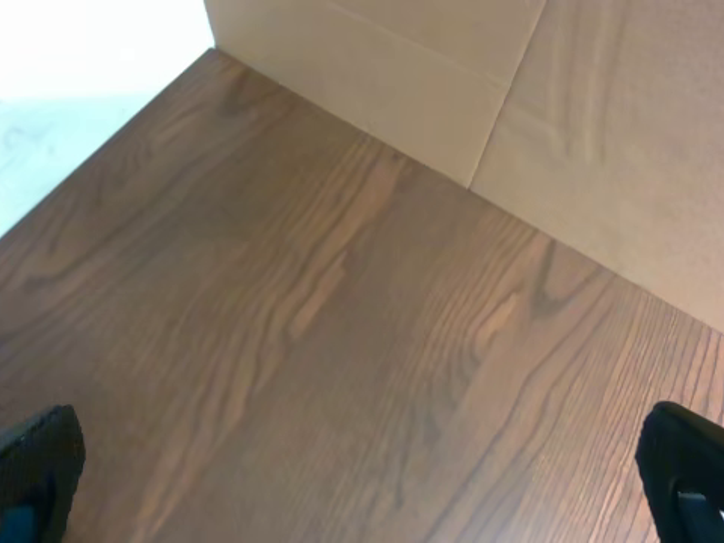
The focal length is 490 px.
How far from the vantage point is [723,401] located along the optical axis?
52.1 centimetres

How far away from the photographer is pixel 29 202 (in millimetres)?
581

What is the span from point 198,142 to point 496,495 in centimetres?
53.8

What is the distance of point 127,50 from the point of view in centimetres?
58.0

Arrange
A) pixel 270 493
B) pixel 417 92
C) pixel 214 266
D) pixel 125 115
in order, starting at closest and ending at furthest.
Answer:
pixel 270 493, pixel 417 92, pixel 214 266, pixel 125 115

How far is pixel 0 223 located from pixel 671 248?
73.2 centimetres

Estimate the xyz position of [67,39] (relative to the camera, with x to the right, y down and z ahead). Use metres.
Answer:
(-0.308, -0.242, 0.511)

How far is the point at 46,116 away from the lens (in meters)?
0.539

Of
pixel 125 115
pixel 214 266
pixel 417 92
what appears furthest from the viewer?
pixel 125 115

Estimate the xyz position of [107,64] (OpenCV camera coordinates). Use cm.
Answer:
(-29.5, -24.1, 56.9)

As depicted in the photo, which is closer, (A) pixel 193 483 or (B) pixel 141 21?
(A) pixel 193 483

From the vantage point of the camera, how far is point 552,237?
1.911 feet

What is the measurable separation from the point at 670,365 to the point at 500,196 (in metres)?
0.267

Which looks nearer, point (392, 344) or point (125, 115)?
point (392, 344)

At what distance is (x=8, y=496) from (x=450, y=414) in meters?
0.468

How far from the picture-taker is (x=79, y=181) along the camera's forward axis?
1.980 feet

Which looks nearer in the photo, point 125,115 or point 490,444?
point 490,444

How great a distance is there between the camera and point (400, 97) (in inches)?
21.38

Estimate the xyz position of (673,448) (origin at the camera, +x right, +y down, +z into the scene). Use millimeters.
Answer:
(57, 33, 88)

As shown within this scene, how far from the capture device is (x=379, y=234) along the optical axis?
58.2cm

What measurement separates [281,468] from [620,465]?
13.53 inches

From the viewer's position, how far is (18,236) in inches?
22.56

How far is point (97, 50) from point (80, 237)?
212mm
